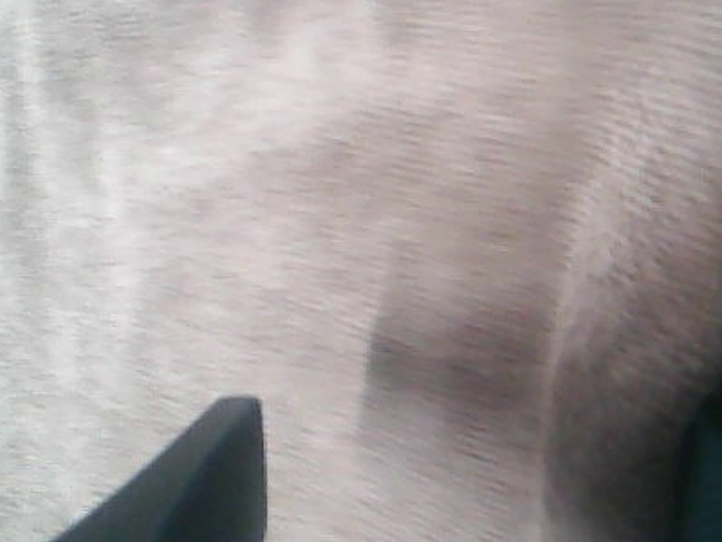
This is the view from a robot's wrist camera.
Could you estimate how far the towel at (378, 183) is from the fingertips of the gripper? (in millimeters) 40
